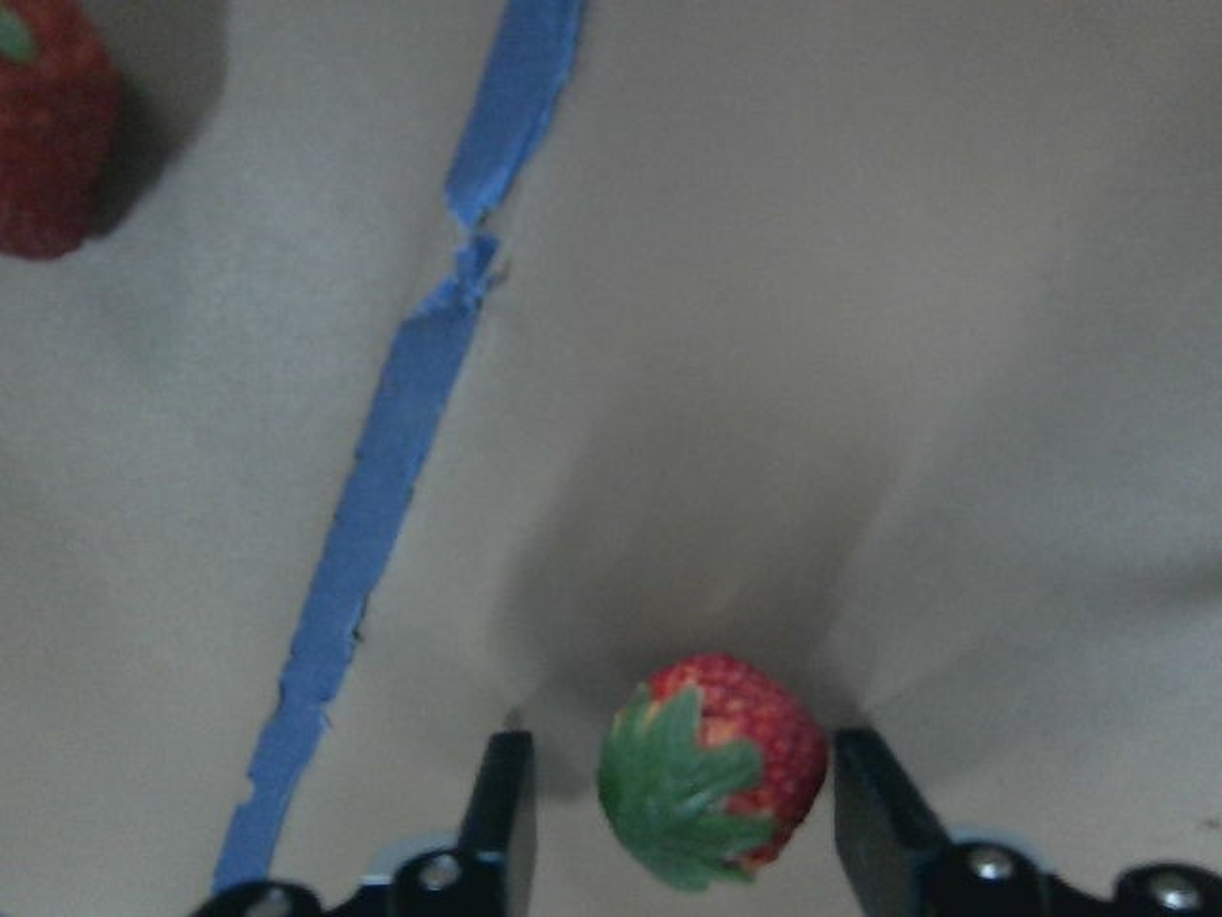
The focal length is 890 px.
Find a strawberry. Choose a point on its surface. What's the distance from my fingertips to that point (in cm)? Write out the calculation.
Where the fingertips would meet: pixel (681, 781), depth ≈ 16.0 cm
Strawberry: pixel (715, 755), depth ≈ 11.8 cm
Forward = object depth - fingertip depth = 11.8 - 16.0 = -4.2 cm
Right of the fingertips ≈ 0.1 cm
Down from the fingertips ≈ -1.9 cm
Distance = √(forward² + right² + down²) = √((-4.2)² + 0.1² + (-1.9)²) = 4.6 cm
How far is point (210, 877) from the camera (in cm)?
16.9
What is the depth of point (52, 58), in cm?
8.9
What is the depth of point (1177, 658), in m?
0.135
